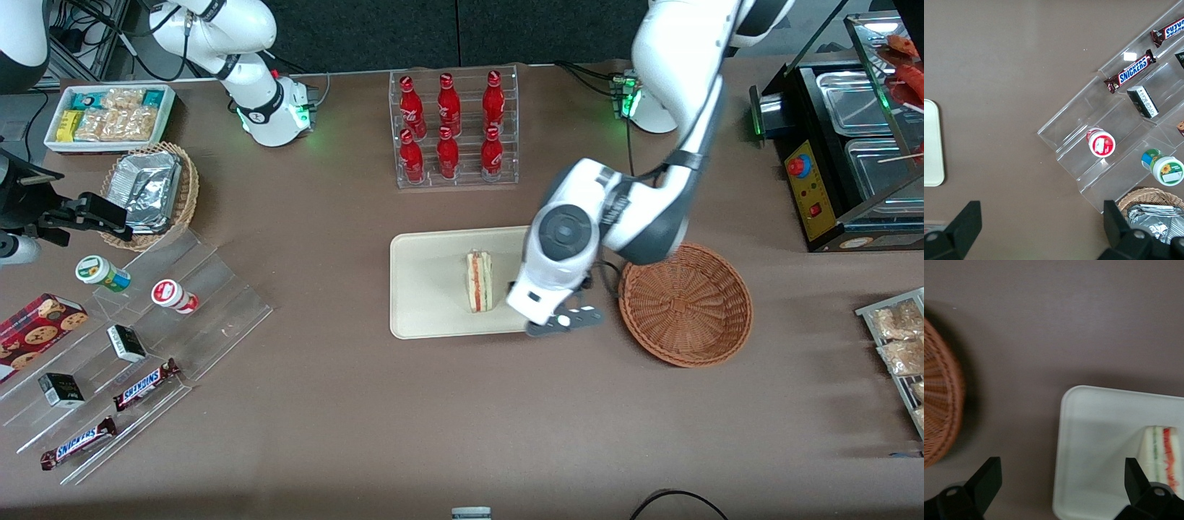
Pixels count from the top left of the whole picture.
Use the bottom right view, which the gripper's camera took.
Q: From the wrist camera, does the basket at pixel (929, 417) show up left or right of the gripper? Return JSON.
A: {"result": "left"}
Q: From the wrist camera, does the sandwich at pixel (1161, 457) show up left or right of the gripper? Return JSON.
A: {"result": "right"}
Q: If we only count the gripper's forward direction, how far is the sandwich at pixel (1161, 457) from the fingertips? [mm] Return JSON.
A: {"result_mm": 140}
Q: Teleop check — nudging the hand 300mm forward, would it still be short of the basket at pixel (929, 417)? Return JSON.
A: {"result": false}
